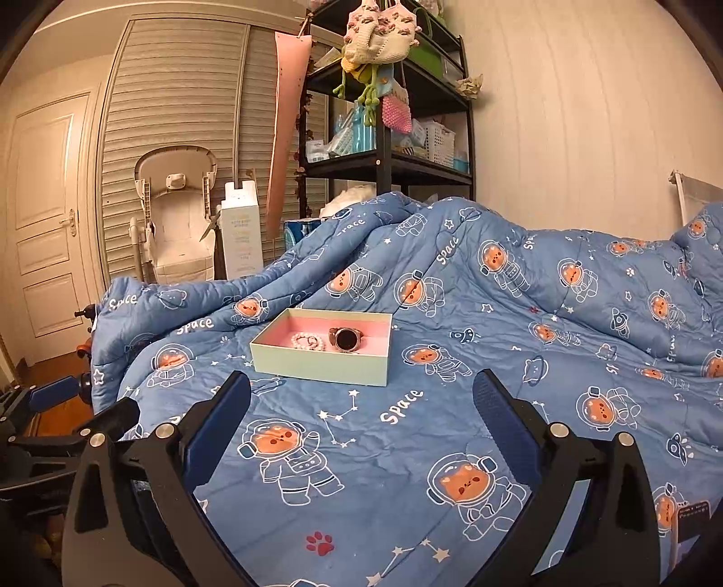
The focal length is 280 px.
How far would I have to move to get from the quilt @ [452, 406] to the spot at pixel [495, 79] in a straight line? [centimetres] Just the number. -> 163.8
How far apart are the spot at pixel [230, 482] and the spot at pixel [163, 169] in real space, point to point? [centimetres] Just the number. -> 149.9
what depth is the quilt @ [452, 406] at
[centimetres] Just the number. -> 30.9
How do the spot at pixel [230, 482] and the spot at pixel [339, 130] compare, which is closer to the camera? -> spot at pixel [230, 482]
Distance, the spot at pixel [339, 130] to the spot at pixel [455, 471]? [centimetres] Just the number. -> 120.7
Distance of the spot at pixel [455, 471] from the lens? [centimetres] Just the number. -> 21.7
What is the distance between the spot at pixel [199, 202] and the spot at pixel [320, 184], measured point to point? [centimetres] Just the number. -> 99.9
